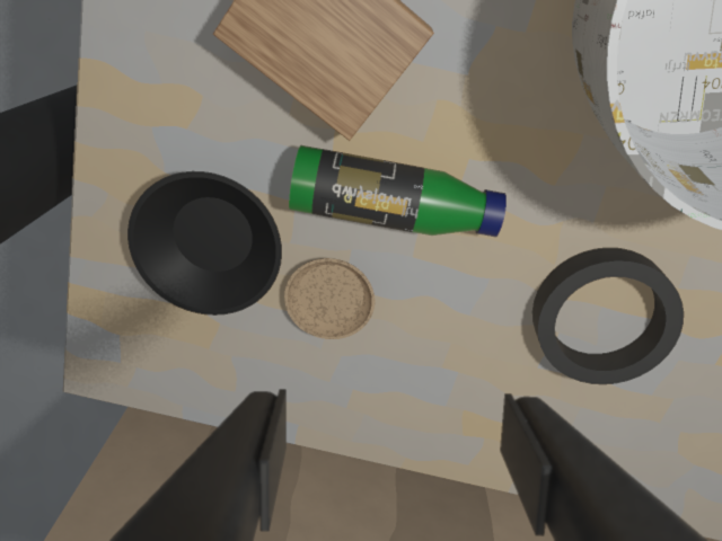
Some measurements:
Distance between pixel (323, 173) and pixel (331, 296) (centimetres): 11.2
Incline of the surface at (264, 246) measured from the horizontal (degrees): 45
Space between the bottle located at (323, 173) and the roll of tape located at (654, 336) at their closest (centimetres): 5.8
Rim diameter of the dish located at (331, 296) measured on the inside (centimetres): 6.2
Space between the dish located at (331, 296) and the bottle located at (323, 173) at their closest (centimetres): 3.6
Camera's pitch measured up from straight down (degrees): 25
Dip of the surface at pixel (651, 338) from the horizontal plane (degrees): 90
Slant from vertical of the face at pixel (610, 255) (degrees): 0
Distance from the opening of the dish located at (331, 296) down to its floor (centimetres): 1.0
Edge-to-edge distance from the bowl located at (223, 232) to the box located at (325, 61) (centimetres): 7.1
